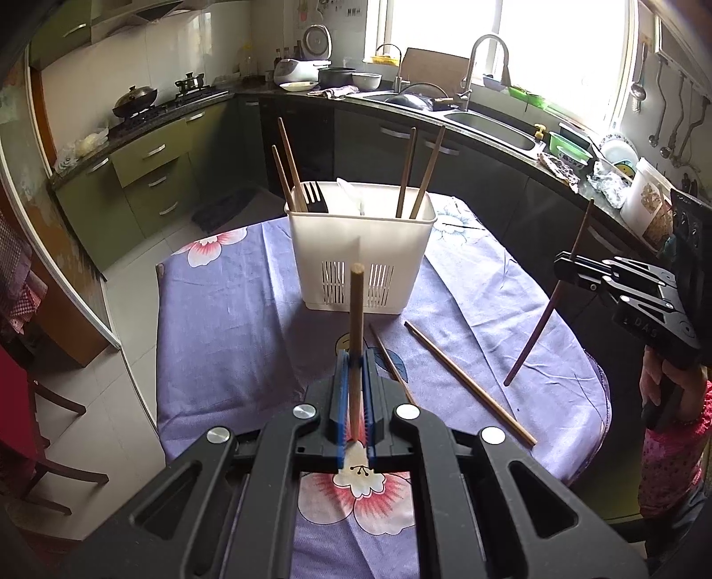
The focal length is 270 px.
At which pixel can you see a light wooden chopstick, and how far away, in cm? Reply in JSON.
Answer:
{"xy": [356, 321], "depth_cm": 12.2}

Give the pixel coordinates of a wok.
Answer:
(134,100)

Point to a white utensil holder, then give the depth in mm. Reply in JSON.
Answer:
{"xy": [361, 250], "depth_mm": 271}

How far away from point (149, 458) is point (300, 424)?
4.013 feet

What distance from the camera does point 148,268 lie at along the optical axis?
1.347 m

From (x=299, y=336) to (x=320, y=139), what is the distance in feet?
3.635

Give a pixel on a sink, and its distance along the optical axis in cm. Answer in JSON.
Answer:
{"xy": [494, 123], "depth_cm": 91.9}

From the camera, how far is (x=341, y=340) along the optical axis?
33.7cm

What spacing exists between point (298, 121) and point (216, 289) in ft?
3.689

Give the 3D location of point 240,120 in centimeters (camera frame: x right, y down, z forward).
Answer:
(-74.2, -111.8, 142.8)

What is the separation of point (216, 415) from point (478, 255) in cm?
47.1

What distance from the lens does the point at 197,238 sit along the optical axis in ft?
5.027

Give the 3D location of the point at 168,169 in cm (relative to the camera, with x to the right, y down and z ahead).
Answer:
(-111.2, -73.6, 125.0)

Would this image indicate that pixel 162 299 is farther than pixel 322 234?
Yes

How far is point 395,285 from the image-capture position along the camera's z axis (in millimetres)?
314

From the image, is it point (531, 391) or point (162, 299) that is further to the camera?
point (162, 299)

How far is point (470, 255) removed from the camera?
1.478 feet

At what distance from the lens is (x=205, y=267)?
40.8 cm

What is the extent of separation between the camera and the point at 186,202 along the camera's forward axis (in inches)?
59.35

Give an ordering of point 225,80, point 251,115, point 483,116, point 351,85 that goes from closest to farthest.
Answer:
point 483,116, point 351,85, point 251,115, point 225,80

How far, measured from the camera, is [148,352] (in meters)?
1.024
